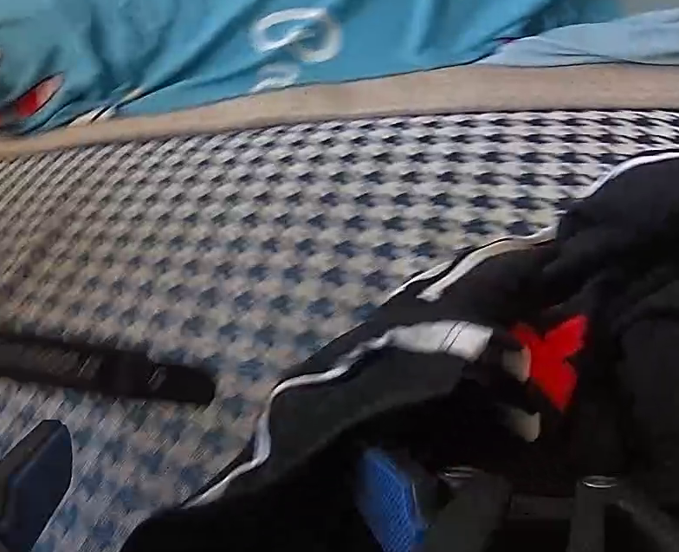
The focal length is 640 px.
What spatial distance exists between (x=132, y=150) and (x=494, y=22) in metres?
0.32

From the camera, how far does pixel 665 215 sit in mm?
239

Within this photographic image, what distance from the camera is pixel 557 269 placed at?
25.6 cm

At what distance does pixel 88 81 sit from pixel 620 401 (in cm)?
54.5

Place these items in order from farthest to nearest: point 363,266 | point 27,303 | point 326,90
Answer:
point 326,90 → point 27,303 → point 363,266

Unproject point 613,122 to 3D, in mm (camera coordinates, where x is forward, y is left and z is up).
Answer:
(385, -181, 97)

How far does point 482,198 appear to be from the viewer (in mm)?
364

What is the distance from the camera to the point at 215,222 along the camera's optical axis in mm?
421

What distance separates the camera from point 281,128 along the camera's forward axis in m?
0.50

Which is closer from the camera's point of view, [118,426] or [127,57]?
[118,426]

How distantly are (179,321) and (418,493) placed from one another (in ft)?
0.94

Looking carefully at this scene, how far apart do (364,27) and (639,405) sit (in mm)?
367

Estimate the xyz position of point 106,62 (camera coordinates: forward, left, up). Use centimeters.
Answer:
(56.0, 21.3, 20.4)

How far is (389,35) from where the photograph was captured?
1.534ft

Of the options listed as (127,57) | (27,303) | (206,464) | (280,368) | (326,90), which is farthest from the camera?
(127,57)

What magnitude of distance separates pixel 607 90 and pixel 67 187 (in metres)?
0.44

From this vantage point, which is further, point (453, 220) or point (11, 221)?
point (11, 221)

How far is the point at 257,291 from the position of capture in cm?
36.2

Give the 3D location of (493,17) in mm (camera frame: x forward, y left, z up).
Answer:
(431, -116, 182)

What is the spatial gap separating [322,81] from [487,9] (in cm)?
14.3

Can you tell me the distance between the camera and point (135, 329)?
14.35 inches

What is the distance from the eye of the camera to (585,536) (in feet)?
0.24

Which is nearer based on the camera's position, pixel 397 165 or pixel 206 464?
pixel 206 464
